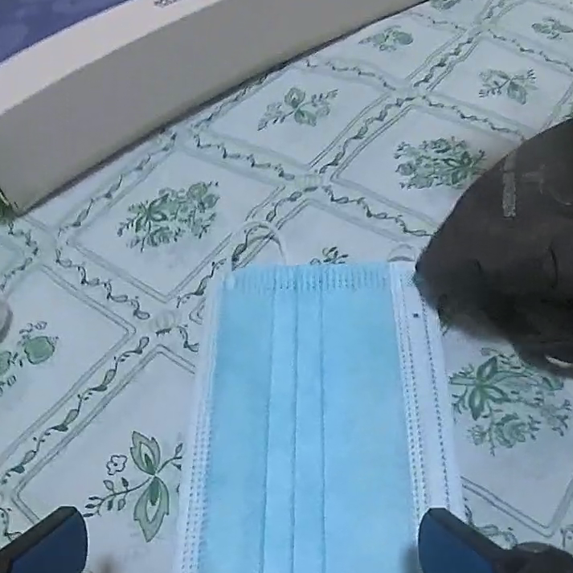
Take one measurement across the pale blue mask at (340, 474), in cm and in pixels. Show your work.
True size ≈ 9.4 cm
Opposite edges: (185, 460), (461, 486)
Size in pixels = √((461 - 185)² + (486 - 460)²) = 277 px
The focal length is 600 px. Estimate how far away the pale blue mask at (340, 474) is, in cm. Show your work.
Depth = focal length × true size / size in pixels = 600 × 9.4 / 277 = 20.4 cm
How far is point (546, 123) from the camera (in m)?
0.285
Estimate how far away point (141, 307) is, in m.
0.248
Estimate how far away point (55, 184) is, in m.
0.297
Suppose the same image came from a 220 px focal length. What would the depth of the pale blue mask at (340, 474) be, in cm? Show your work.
Depth = focal length × true size / size in pixels = 220 × 9.4 / 277 = 7.5 cm
